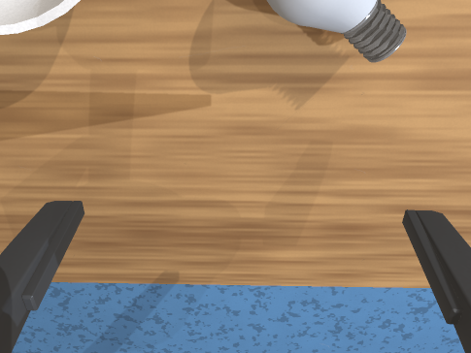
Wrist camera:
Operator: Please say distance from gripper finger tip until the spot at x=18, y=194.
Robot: 16 cm, roughly.
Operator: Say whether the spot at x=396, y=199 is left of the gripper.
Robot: Nope.
